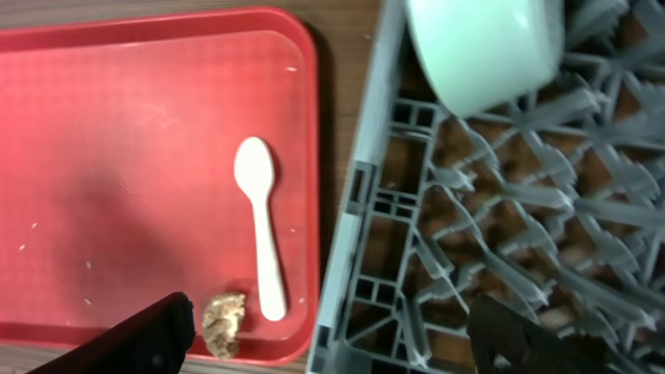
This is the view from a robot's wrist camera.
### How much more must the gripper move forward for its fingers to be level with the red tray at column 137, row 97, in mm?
Approx. 240 mm

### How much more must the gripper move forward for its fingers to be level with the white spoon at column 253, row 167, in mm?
Approx. 198 mm

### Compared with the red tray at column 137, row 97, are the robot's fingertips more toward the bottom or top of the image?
Bottom

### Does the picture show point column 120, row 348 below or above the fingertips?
Below

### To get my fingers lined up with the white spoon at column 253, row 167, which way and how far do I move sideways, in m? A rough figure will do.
0.07 m to the left

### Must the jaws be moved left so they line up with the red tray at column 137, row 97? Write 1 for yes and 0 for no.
1

